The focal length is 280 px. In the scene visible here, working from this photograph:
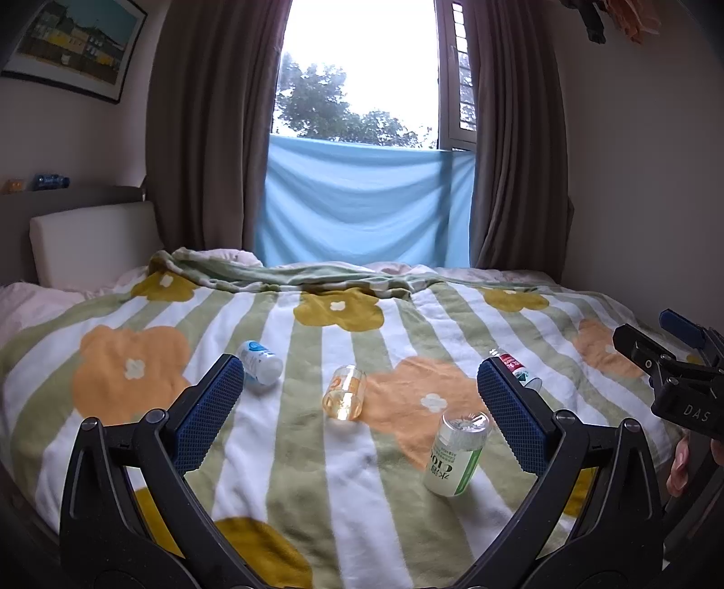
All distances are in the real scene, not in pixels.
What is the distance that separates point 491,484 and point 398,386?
259 mm

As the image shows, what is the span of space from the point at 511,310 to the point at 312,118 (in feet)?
3.874

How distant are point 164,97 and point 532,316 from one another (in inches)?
68.78

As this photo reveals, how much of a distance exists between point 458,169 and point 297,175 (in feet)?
2.607

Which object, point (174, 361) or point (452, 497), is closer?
point (452, 497)

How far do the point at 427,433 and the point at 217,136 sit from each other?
4.106 ft

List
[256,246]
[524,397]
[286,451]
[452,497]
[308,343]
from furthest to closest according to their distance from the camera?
[256,246] > [308,343] > [286,451] > [452,497] > [524,397]

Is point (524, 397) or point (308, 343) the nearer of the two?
point (524, 397)

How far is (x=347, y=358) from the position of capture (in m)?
0.576

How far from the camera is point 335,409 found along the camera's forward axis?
0.394 m

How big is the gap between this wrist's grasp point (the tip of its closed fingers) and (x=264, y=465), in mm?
284

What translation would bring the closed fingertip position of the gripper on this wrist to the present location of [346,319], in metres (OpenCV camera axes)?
(-0.032, 0.059, 0.601)

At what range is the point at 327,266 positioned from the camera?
94.3 cm

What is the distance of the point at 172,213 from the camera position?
1021mm

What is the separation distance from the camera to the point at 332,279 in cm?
86.7

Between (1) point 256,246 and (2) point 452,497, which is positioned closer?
(2) point 452,497

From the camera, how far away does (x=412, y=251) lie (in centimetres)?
135.8

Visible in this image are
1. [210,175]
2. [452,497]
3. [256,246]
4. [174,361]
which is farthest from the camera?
[256,246]

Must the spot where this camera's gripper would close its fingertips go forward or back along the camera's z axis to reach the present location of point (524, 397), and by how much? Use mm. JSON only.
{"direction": "back", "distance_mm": 55}

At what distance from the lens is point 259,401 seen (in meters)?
0.414

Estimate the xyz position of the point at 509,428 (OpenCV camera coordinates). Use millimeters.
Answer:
(52, 50, 77)

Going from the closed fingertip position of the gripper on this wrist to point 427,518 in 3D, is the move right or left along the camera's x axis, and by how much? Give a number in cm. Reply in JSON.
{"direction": "right", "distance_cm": 7.7}

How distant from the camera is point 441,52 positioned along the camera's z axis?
108.0 cm

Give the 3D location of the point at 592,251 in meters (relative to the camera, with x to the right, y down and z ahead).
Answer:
(1.183, -0.161, 1.049)

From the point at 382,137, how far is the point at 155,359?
1.293 metres

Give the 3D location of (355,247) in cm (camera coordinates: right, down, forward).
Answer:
(-1.8, -16.9, 130.1)

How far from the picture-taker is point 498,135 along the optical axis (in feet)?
3.593
